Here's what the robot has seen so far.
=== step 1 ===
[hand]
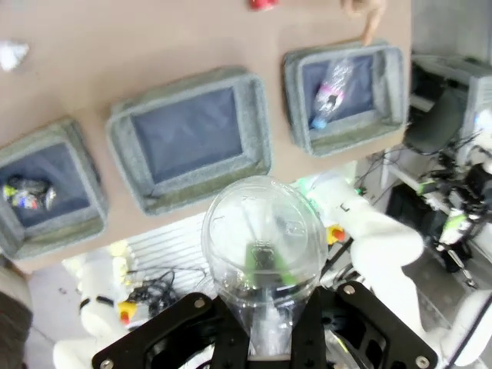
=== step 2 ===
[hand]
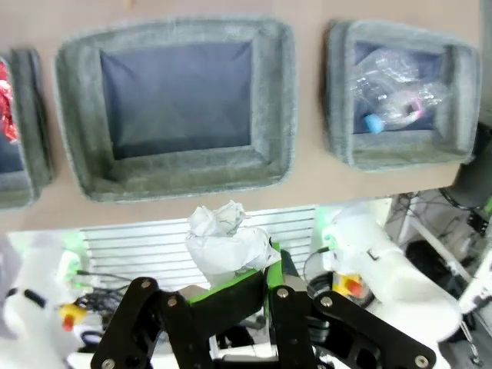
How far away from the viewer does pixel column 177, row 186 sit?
about 36.8cm

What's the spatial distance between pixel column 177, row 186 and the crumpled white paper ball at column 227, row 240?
about 25.9cm

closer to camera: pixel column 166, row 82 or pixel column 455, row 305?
pixel column 166, row 82

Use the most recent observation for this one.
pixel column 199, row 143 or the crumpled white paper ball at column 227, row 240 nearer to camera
the crumpled white paper ball at column 227, row 240

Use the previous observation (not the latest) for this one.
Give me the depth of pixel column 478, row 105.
about 111.7cm

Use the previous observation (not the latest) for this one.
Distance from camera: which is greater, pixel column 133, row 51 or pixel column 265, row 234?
pixel column 133, row 51

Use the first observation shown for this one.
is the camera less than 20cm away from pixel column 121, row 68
no

